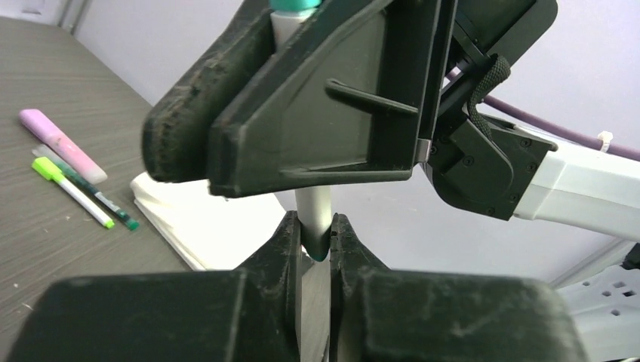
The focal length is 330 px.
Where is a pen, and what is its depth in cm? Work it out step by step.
Pixel: (43, 165)
Edges: (35, 158), (112, 227)
Apparent span = √((112 − 35)² + (227 − 158)²) = 103 px
Physical span ≈ 10.7 cm
Depth = focal length × physical span ÷ apparent span = 330 × 10.7 ÷ 103 = 34.3 cm
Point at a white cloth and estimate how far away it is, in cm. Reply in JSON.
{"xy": [216, 229], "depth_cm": 43.3}
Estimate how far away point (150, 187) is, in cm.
40.1
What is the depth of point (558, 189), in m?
0.210
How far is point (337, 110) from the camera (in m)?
0.086
